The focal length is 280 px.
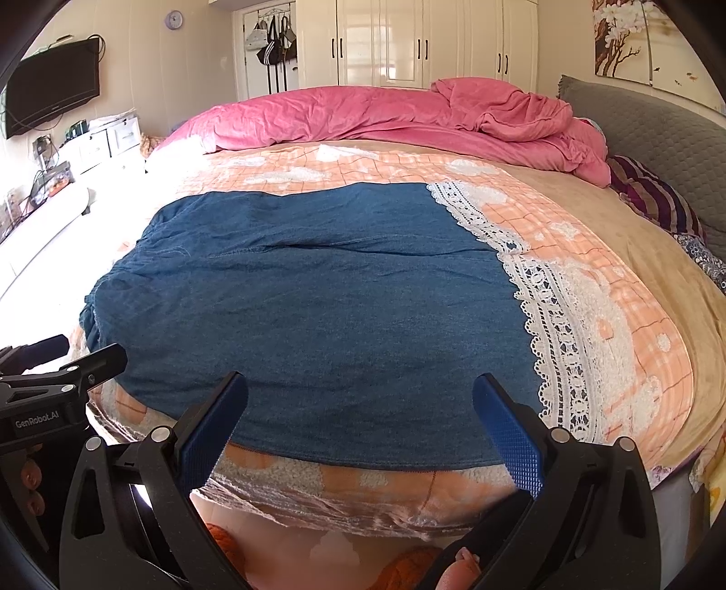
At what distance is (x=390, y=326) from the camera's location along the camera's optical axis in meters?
0.20

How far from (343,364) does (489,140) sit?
32.24 inches

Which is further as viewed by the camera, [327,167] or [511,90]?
[511,90]

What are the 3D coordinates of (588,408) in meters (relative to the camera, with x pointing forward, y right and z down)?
(0.135, 0.161, 0.078)

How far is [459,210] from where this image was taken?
37.0cm

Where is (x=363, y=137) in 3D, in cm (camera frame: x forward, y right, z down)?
(78.6, 0.9, -51.5)

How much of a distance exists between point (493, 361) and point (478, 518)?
126 mm

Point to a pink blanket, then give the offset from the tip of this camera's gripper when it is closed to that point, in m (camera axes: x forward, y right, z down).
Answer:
[363,118], offset (0.632, 0.009, -0.613)

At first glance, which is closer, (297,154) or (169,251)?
(169,251)

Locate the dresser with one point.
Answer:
(105, 136)

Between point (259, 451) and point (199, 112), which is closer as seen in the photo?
point (259, 451)

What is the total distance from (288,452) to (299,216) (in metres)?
0.29

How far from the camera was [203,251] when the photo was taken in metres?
0.27

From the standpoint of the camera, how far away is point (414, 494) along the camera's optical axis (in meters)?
0.15

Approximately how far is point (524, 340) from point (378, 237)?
0.542ft

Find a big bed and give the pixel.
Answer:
[635,282]

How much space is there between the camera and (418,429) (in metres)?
0.15

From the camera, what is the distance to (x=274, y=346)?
18.9 centimetres

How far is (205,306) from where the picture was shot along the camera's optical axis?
21.7cm

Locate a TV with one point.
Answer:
(50,86)

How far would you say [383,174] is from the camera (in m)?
0.48
